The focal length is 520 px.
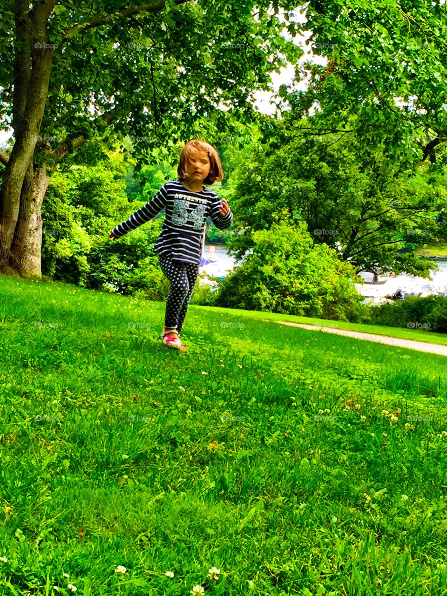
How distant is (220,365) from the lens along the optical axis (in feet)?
18.4

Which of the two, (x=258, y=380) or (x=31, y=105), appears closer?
(x=258, y=380)

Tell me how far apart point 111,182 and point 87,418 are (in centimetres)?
2692

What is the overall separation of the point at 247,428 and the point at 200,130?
531 inches

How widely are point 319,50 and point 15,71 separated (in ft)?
26.1

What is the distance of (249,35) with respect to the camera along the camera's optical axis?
11.6m

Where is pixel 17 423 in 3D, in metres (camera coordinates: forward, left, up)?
(3.40, 1.35, -0.82)

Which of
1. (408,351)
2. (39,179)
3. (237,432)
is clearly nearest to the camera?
(237,432)

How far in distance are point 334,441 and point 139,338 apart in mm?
2991

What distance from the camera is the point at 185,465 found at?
323cm

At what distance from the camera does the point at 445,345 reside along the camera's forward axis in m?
16.5

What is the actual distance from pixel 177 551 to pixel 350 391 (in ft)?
11.4

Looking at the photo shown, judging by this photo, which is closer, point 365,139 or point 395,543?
point 395,543

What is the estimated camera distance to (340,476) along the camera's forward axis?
335 centimetres

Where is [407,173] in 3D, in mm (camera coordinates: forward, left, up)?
(16812, -5973, 4025)

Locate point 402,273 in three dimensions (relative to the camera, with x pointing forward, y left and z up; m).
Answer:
(36.69, -12.67, 1.76)

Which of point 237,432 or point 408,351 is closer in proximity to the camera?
point 237,432

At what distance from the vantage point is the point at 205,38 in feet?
40.5

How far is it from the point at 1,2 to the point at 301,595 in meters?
14.5

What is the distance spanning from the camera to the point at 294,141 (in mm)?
14992

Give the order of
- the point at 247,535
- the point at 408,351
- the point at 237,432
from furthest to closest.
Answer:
the point at 408,351
the point at 237,432
the point at 247,535

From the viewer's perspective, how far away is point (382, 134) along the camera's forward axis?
1022cm

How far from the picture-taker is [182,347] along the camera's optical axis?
19.8ft
